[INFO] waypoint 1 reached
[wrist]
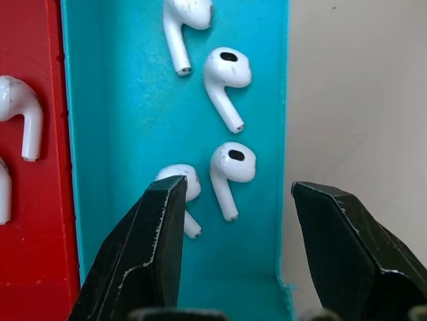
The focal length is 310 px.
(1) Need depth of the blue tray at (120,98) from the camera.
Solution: 13.3 cm.
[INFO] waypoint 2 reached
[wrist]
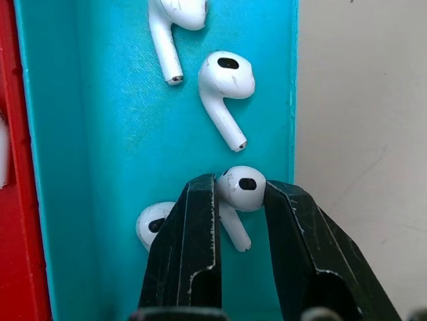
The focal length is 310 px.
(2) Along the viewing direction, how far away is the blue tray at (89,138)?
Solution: 10.7 cm.
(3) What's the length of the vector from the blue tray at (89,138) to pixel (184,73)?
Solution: 4.0 cm.
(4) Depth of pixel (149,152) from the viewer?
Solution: 11.1 cm.
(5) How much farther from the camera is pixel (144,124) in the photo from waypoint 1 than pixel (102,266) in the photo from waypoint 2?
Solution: 2.1 cm.
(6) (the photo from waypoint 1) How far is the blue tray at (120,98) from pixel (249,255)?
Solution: 8.8 cm.
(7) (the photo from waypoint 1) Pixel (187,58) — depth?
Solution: 12.8 cm.
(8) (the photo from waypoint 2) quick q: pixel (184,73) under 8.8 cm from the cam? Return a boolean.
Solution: False
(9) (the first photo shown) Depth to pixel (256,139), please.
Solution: 13.4 cm.
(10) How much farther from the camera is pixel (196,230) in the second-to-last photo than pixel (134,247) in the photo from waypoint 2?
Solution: 2.1 cm.
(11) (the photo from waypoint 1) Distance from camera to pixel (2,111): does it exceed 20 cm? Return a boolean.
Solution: False
